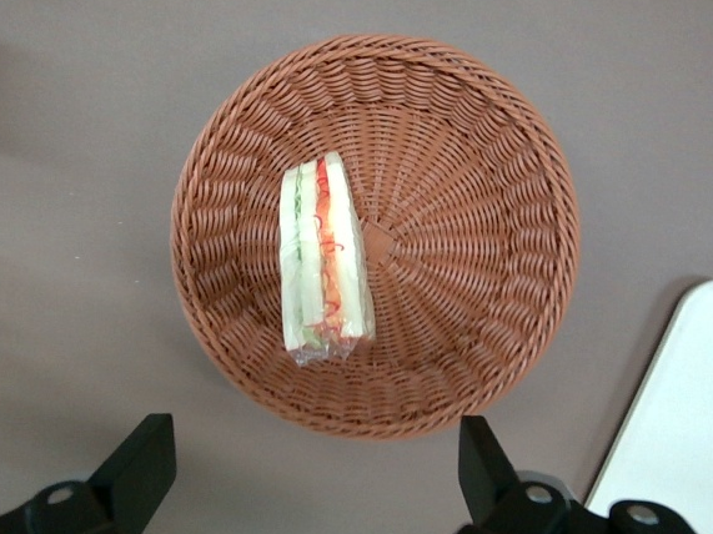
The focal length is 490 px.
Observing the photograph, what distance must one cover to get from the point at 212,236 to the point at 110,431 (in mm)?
209

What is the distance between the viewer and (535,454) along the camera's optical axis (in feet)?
1.41

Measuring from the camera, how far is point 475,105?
1.120ft

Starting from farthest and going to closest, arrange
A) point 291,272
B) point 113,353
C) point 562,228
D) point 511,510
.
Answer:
point 113,353, point 562,228, point 291,272, point 511,510

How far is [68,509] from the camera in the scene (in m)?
0.10

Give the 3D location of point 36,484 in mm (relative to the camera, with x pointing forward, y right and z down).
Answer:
(435, -289, 197)

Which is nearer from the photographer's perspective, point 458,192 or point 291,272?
point 291,272

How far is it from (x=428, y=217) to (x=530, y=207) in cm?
7.5

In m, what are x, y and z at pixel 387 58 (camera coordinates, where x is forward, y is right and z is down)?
(0.328, 0.021, -0.142)

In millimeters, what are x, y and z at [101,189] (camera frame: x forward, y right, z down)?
(395, -209, -64)

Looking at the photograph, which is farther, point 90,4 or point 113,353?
point 113,353

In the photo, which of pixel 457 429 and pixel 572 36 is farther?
pixel 457 429

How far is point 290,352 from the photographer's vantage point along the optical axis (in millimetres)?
283

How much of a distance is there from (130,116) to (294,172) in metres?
0.15

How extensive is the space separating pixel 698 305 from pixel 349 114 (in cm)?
33.1

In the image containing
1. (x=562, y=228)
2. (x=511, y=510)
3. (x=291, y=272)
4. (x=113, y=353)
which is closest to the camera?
(x=511, y=510)

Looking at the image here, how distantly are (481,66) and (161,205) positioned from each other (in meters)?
0.27

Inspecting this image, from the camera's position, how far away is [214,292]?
1.221 feet

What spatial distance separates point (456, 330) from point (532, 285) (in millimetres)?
71

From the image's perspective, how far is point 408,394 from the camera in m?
0.39

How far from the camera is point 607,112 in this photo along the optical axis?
0.38m

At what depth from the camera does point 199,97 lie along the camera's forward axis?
383 mm

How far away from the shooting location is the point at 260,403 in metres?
0.37
